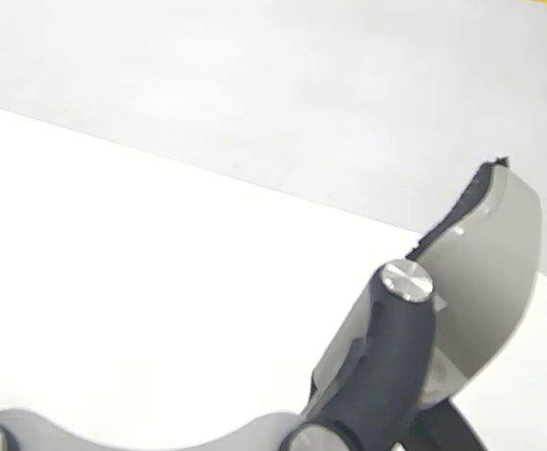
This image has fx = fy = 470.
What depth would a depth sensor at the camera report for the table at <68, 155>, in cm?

47

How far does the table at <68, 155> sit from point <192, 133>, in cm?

85

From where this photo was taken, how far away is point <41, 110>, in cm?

133

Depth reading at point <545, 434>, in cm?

34

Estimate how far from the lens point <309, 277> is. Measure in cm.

40

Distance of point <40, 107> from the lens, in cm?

134

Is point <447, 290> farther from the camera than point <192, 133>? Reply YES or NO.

NO

